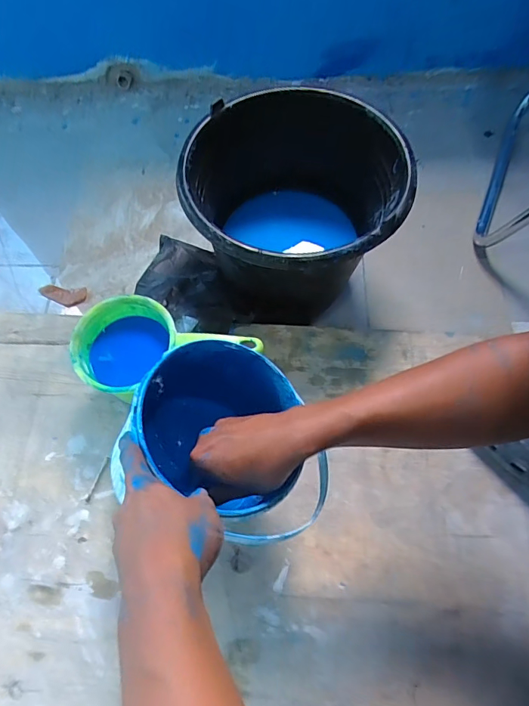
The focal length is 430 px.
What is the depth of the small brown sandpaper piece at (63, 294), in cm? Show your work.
Endpoints: (39, 291), (88, 296)
Physical span ≈ 9.8 cm
Span in pixels = √((88 − 39)² + (296 − 291)²) = 49 px
Distance from the camera = focal length × physical span ÷ span in pixels = 430 × 9.8 ÷ 49 = 86.0 cm
